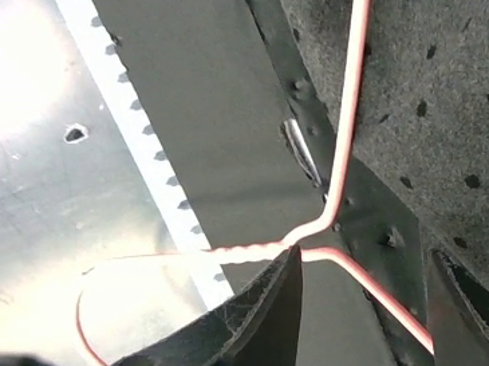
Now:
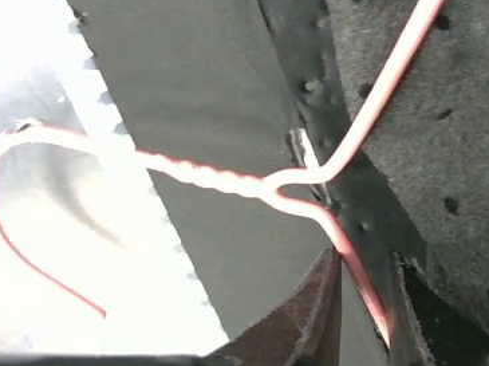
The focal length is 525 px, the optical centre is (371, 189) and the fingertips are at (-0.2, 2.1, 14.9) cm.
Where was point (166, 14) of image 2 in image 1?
[183, 33]
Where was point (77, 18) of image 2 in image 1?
[113, 41]
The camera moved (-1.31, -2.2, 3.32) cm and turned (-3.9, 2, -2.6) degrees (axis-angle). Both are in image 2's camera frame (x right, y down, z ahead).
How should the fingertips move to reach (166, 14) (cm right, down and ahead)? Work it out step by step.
Match in image 1: (183, 33)
Lens distortion: small
With the camera's turn undone = (183, 33) rotated by (3.9, -2, 2.6) degrees = (166, -18)
Disparity in y = -18 - 14 = -32 px
Pixels from centre = -18 - 189 = -207 px
Depth = (focal length × move down - pixels from centre × move ahead) / disparity = (525 × (-2.2) - (-207) × 3.32) / (-32) = (-1155 - (-687.24)) / (-32) = -467.76 / (-32) = 14.6 cm
Right of the camera = (x - centre x) × depth / focal length = (166 - 371) × 14.6 / 525 = -5.7 cm
Down from the camera = (y - centre y) × depth / focal length = (14 - 189) × 14.6 / 525 = -4.9 cm
From the fingertips = (right, down, depth) - fingertips = (-5.7, -4.9, 14.6) - (-0.2, 2.1, 14.9) = (-5.5, -7.0, -0.3) cm
Between the fingers? no
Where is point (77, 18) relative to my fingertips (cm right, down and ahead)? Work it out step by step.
Match in image 1: (113, 41)
Lens distortion: small
With the camera's turn undone = (113, 41) rotated by (3.9, -2, 2.6) degrees = (92, -14)
Disparity in y = -14 - 18 = -32 px
Pixels from centre = -14 - 189 = -203 px
Depth = (focal length × move down - pixels from centre × move ahead) / disparity = (525 × (-2.2) - (-203) × 3.32) / (-32) = (-1155 - (-673.96)) / (-32) = -481.04 / (-32) = 15.0 cm
Right of the camera = (x - centre x) × depth / focal length = (77 - 371) × 15.0 / 525 = -8.4 cm
Down from the camera = (y - centre y) × depth / focal length = (18 - 189) × 15.0 / 525 = -4.9 cm
From the fingertips = (right, down, depth) - fingertips = (-8.4, -4.9, 15.0) - (-0.2, 2.1, 14.9) = (-8.2, -7.0, 0.1) cm
Between the fingers? no
